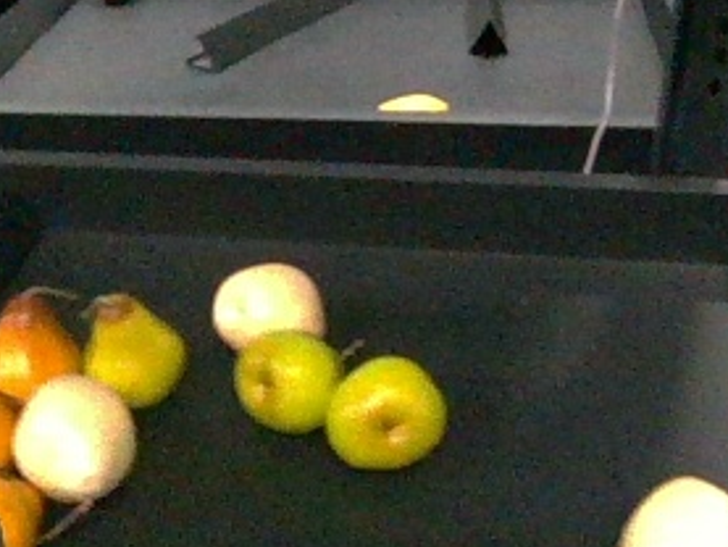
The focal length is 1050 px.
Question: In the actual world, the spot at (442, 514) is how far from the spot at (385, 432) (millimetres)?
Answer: 66mm

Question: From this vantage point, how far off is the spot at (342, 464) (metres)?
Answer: 0.723m

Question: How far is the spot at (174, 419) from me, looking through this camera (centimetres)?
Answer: 76.4cm

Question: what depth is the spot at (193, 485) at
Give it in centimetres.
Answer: 70.4cm

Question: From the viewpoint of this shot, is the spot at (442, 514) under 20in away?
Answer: no

